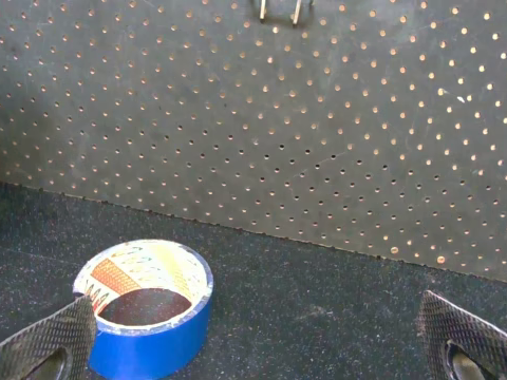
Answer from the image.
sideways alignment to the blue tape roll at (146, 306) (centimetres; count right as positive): -9
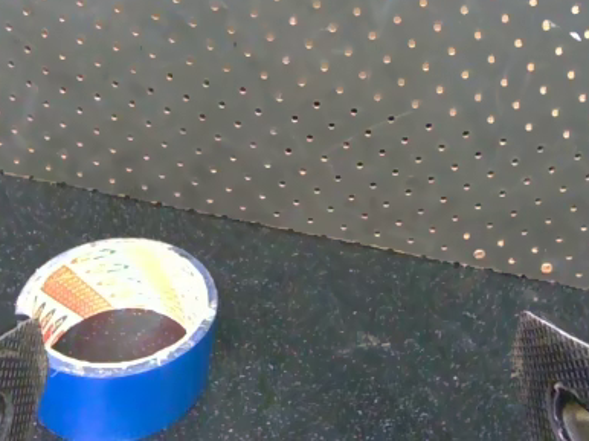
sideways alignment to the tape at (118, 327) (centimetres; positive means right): -9
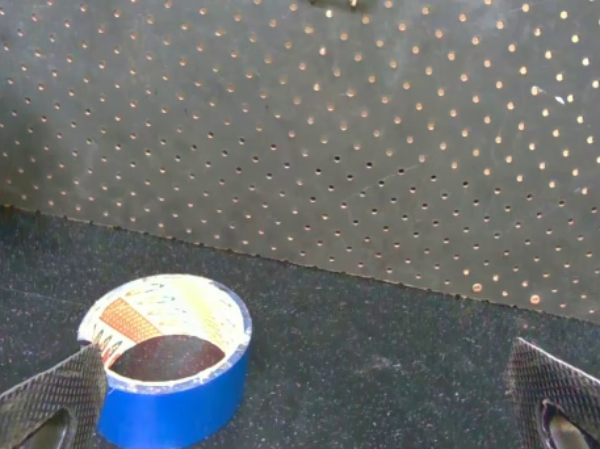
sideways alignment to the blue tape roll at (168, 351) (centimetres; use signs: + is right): -9
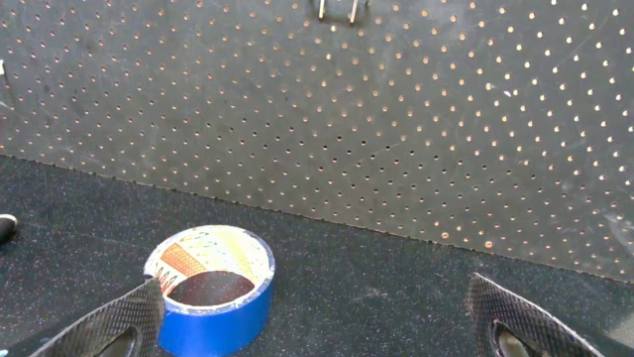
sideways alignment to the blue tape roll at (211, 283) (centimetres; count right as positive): -9
